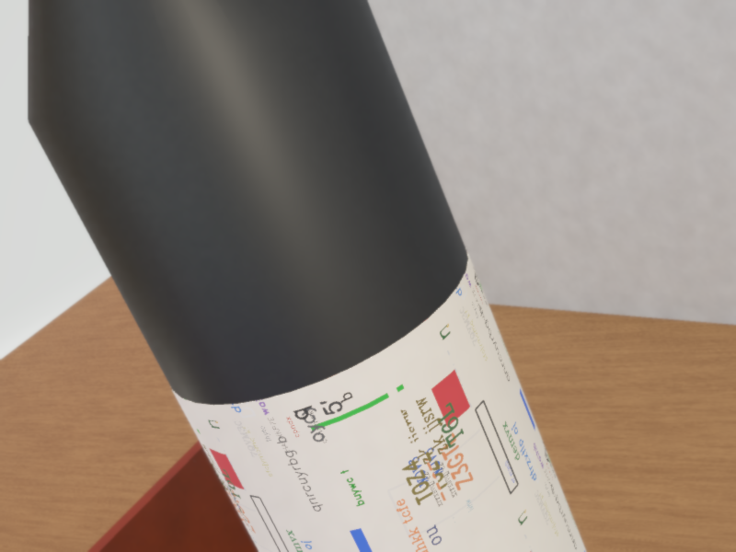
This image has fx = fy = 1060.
(1) What distance separates pixel column 343, row 428 from pixel column 148, row 67, in m?
Solution: 0.095 m
(2) What distance separates pixel column 460, row 511 from pixel column 260, row 254, in m?
Solution: 0.086 m
(3) What distance separates pixel column 215, row 72 from pixel column 486, row 370, in m?
Solution: 0.105 m
(4) Depth estimate for pixel column 215, row 72, please. In m, please.
Solution: 0.223 m
(5) Say the depth of pixel column 260, row 254. In m, please.
Solution: 0.237 m
(6) Tell me if pixel column 148, row 67 is nearer to the camera than 0.41 m. Yes or no?
Solution: yes
(7) Report the depth value at pixel column 343, row 428. In m, please.
Solution: 0.254 m
(8) Of pixel column 486, row 370 and pixel column 309, row 87, which is a longer way from the camera?
Solution: pixel column 486, row 370
